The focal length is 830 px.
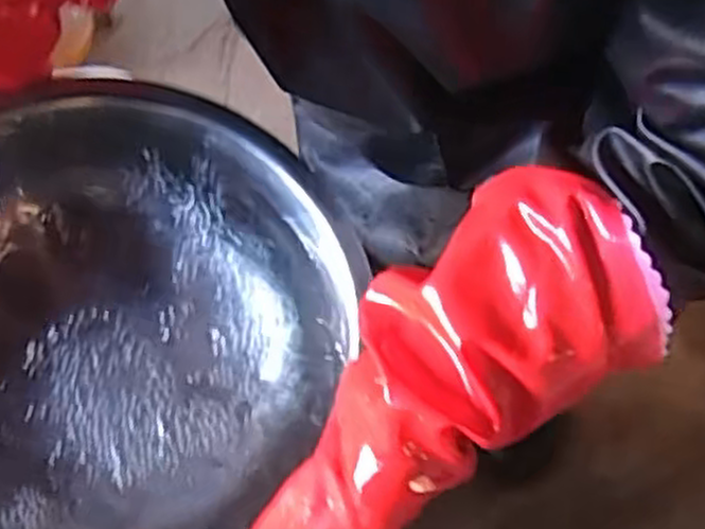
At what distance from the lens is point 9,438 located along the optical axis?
49.2 cm

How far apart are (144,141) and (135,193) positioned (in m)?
0.036

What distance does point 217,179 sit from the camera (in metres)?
0.557

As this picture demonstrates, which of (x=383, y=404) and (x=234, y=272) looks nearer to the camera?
(x=383, y=404)

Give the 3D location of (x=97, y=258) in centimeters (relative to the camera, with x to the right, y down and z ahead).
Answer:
(-17.9, -0.5, 57.3)

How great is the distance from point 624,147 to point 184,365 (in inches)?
11.56

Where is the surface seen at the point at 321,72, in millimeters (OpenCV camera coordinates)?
(-17, -104, 451)

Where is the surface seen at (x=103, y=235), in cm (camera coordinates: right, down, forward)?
(-17.5, -2.0, 57.3)

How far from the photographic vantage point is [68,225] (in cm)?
56.9

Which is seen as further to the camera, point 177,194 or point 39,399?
point 177,194

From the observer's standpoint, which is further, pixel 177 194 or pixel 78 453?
pixel 177 194

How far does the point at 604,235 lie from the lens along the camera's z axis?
1.225ft

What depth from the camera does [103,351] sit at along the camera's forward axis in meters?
0.518

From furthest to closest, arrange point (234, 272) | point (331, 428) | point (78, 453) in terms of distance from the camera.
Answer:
point (234, 272) → point (78, 453) → point (331, 428)

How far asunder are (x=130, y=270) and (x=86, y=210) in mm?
52

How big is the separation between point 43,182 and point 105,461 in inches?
7.58

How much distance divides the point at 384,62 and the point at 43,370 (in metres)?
0.281

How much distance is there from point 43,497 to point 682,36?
0.413 metres

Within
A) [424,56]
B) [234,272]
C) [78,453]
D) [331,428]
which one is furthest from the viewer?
[234,272]

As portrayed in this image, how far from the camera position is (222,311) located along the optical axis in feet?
1.774

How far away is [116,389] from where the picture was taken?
0.510 meters

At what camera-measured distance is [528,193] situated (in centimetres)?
38.5

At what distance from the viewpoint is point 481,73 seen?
1.240ft
